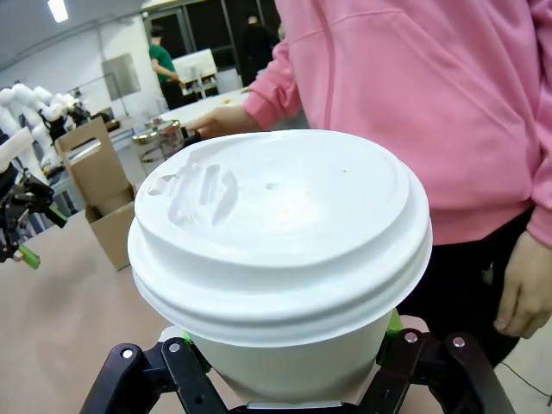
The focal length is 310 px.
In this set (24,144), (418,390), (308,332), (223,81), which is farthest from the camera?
(223,81)

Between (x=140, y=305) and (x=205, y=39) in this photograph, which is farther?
(x=205, y=39)

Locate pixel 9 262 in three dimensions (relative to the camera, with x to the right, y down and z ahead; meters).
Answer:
(-0.661, 0.120, 0.569)

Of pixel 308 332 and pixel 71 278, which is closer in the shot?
pixel 308 332

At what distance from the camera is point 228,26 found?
5.472m

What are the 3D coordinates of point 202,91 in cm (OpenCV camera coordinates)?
(-115.6, -191.5, 456.9)

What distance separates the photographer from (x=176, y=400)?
0.249m

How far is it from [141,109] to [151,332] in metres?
6.028

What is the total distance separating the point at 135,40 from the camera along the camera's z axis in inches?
191.55

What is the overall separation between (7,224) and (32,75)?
5979 mm

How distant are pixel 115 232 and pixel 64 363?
21.1 cm

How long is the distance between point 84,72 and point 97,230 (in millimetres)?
5847

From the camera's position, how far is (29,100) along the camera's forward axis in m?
1.544

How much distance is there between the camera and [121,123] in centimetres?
182.1

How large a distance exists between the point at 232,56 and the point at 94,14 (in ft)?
9.531

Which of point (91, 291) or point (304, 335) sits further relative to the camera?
point (91, 291)

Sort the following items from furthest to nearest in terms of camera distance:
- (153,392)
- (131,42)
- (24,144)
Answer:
(131,42)
(24,144)
(153,392)

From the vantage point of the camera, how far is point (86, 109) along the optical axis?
4.809 meters

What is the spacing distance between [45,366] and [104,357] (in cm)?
10.5

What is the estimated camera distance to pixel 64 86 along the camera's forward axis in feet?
14.473

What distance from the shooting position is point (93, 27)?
4301mm

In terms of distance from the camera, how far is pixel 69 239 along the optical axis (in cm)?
59.7

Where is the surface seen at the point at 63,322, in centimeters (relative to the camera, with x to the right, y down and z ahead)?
(-31.1, 15.7, 36.5)
